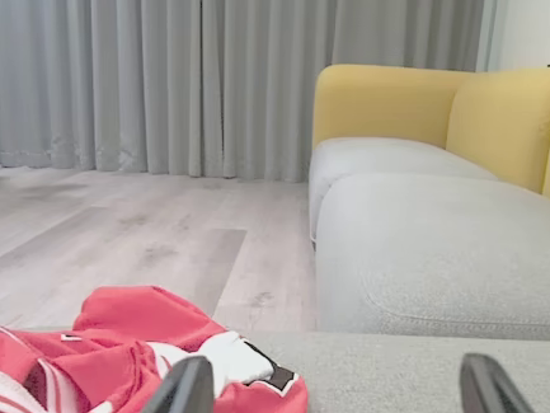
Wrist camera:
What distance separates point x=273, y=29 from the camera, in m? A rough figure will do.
roughly 3.80 meters

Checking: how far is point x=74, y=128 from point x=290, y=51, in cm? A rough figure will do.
roughly 134 centimeters

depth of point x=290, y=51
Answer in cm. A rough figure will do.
roughly 382 centimeters

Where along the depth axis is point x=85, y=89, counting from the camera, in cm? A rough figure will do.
roughly 389 centimeters

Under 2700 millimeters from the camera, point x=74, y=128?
no

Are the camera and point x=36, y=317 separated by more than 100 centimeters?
yes

